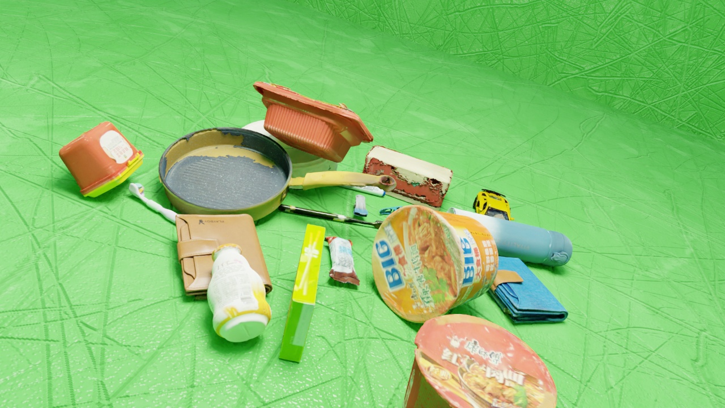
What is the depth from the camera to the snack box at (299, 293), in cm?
61.5
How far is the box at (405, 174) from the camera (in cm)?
100.2
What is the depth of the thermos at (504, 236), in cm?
88.6
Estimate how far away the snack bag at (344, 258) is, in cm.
74.2
